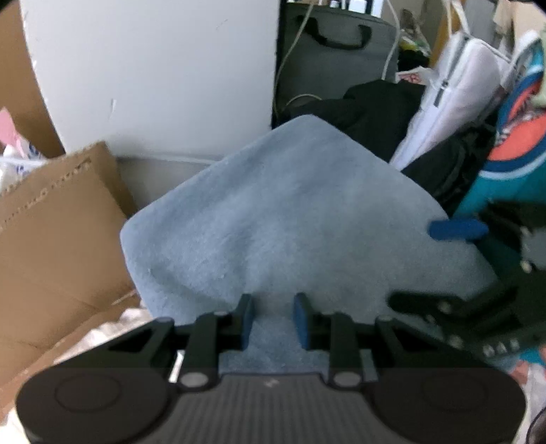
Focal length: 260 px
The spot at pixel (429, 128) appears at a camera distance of 31.1 cm.
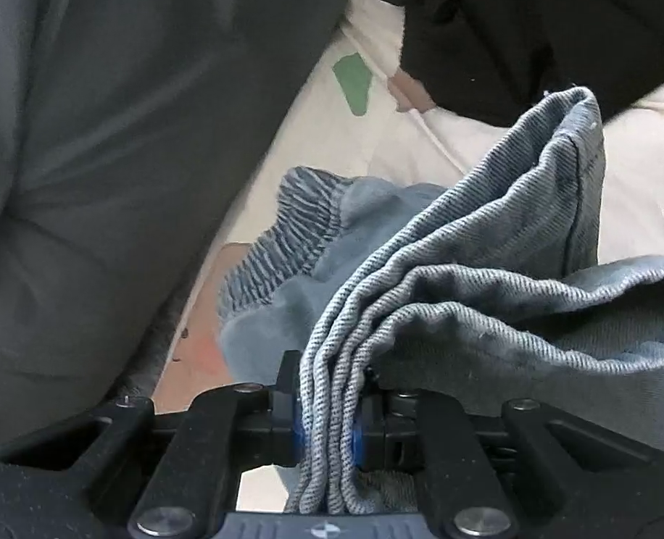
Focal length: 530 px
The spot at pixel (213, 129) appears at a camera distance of 40.5 cm.
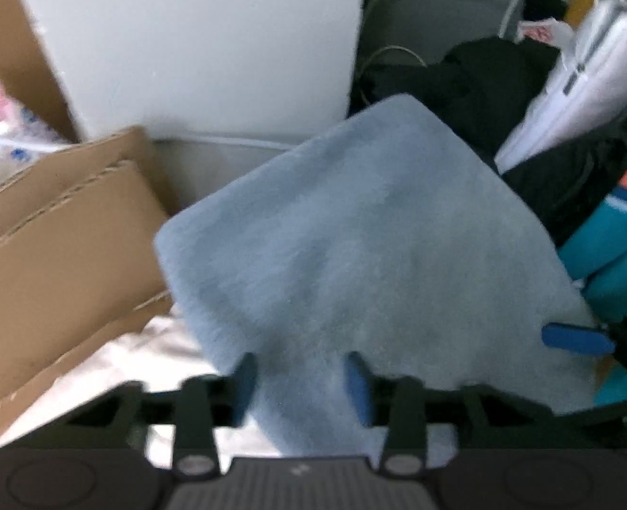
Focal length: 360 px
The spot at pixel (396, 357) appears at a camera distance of 19.3 cm.
